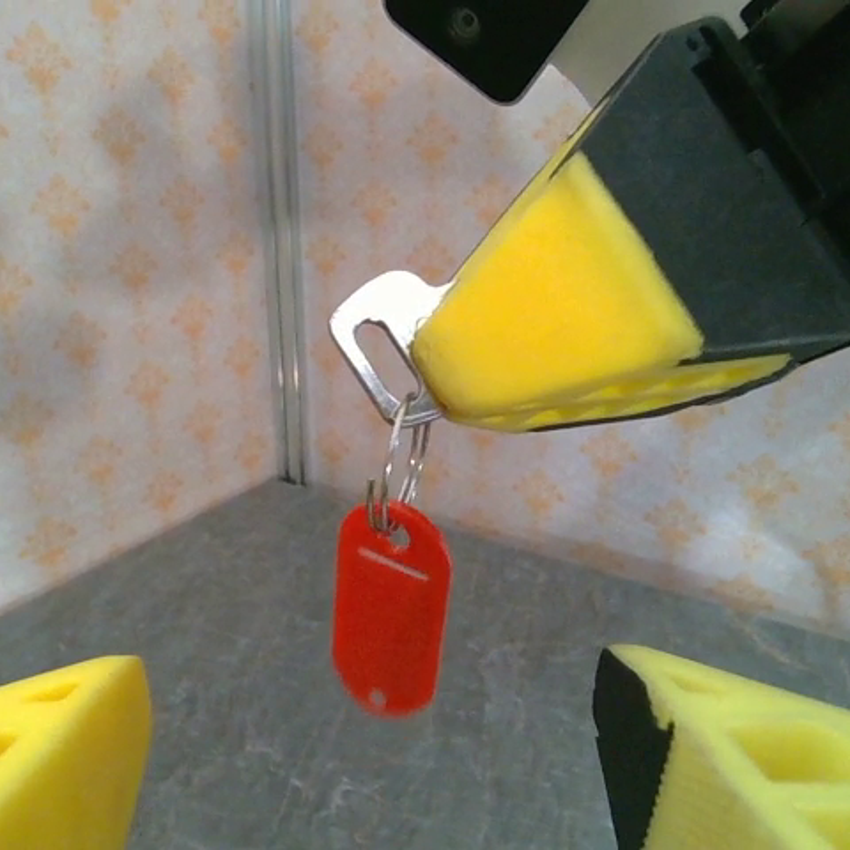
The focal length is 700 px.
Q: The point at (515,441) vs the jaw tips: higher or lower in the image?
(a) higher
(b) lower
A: (a)
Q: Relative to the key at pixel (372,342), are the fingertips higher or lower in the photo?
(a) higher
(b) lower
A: (b)
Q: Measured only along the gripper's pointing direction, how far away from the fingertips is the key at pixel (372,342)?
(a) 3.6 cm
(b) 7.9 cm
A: (a)
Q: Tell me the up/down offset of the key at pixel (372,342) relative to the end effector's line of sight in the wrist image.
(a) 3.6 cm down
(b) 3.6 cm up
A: (b)
